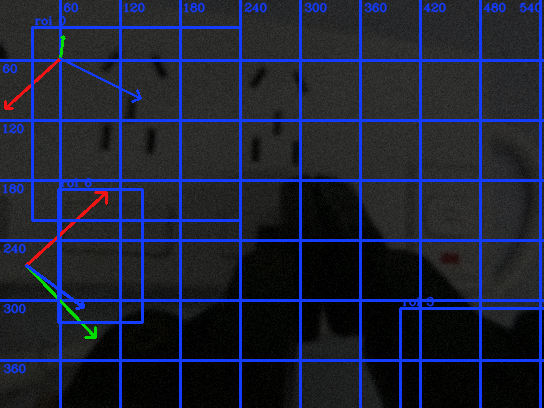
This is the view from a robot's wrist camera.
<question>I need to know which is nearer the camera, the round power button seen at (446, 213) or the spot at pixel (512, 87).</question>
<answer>the round power button seen at (446, 213)</answer>
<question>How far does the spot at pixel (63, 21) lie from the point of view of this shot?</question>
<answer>0.111 meters</answer>
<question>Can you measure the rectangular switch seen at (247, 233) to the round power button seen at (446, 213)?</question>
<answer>0.064 meters</answer>
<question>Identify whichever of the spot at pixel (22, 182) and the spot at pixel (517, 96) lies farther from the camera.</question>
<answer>the spot at pixel (517, 96)</answer>
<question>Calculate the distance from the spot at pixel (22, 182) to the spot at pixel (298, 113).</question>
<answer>0.081 meters</answer>
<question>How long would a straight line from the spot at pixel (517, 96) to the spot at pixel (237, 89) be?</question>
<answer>0.124 meters</answer>
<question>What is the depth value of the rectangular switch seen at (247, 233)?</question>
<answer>0.111 meters</answer>
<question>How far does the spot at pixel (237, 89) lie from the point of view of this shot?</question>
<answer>0.115 meters</answer>
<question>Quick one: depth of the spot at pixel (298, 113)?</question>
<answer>0.116 meters</answer>
